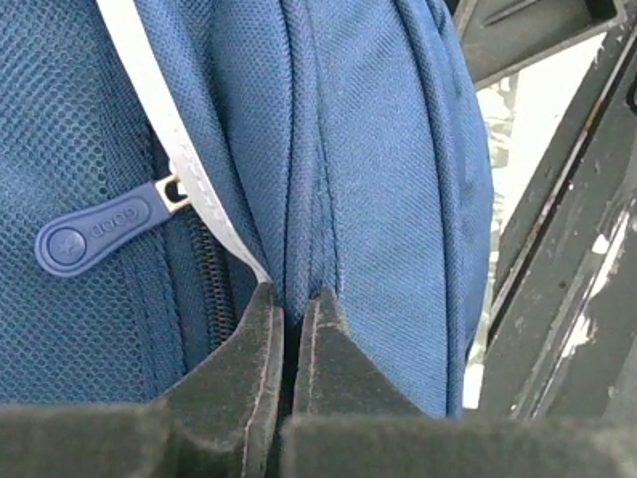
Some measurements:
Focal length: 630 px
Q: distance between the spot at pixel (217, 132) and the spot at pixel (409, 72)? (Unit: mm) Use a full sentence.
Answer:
The segment joining the spot at pixel (217, 132) and the spot at pixel (409, 72) has a length of 56 millimeters.
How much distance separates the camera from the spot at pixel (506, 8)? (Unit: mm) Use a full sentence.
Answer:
From where the picture was taken, the spot at pixel (506, 8) is about 253 millimeters away.
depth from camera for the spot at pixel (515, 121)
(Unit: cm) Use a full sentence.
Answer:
Relative to the camera, the spot at pixel (515, 121) sits at a depth of 47.6 centimeters.
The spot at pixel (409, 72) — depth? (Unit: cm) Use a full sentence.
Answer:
The camera sees the spot at pixel (409, 72) at a depth of 16.2 centimeters.
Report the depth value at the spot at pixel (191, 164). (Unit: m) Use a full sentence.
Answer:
From where the picture was taken, the spot at pixel (191, 164) is about 0.134 meters away.
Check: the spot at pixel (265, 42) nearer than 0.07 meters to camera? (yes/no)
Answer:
no
